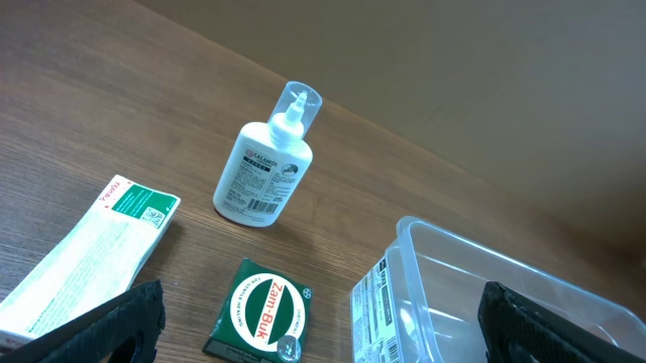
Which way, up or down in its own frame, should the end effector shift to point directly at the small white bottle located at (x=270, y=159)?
down
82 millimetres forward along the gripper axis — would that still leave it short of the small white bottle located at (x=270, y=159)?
yes
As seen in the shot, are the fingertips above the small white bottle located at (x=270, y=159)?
no
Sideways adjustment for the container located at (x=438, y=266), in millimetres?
105 millimetres right
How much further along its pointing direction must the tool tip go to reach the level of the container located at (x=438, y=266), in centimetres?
16.7 centimetres
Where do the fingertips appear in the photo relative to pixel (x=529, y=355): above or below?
above
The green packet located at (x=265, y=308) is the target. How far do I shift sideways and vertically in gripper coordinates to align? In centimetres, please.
4.1 centimetres left, 10.9 centimetres down
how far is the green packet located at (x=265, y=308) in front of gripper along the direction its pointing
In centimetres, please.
9.8 centimetres
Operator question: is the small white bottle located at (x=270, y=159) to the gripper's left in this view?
yes
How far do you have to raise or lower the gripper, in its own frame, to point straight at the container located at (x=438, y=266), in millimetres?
131 millimetres down
